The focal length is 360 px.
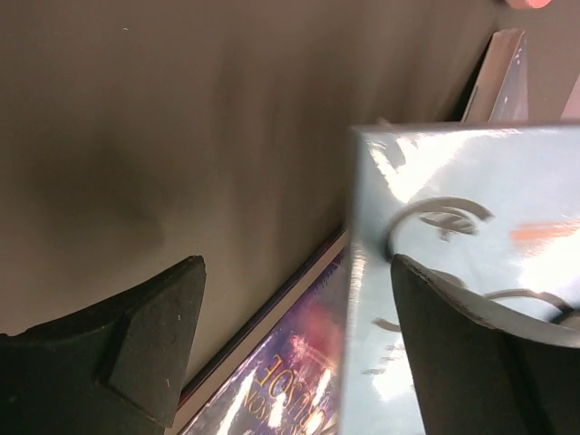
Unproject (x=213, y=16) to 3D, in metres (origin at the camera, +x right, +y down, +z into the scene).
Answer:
(-0.032, -0.078, 0.137)

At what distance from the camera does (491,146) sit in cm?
13.1

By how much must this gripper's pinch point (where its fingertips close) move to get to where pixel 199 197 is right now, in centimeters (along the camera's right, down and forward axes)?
(-4.4, -2.9, 1.1)

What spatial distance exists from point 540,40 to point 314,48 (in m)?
0.377

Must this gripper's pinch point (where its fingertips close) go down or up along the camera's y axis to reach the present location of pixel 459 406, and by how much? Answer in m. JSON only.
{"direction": "down", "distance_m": 0.025}

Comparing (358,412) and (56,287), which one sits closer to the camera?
(56,287)

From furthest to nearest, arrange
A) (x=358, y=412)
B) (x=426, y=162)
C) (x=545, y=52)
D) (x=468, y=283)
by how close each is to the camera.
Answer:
1. (x=545, y=52)
2. (x=358, y=412)
3. (x=468, y=283)
4. (x=426, y=162)

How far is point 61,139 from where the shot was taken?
0.115m

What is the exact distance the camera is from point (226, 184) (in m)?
0.168

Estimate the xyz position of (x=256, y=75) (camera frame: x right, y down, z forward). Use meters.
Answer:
(-0.017, -0.064, 0.160)

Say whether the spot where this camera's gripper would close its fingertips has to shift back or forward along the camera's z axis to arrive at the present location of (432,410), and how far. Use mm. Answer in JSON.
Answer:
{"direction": "back", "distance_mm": 49}

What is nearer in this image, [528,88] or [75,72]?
[75,72]

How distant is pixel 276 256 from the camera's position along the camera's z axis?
0.693ft

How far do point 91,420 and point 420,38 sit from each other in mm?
265

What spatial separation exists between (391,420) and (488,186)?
0.434 feet

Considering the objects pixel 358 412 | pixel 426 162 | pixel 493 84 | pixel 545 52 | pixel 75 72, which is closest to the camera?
pixel 75 72

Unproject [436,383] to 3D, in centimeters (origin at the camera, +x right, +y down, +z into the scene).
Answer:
(3.9, 4.6, 9.7)

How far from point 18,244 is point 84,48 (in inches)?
2.68

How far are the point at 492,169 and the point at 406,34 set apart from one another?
135 millimetres

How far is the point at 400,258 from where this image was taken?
0.442 ft

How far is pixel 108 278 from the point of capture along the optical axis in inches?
5.62

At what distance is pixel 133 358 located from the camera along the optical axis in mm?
86

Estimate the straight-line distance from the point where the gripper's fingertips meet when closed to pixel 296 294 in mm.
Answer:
77

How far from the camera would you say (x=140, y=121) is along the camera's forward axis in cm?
13.1

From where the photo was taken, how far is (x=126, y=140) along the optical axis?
0.426 feet

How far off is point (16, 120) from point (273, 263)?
139mm

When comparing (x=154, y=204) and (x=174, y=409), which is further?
(x=154, y=204)
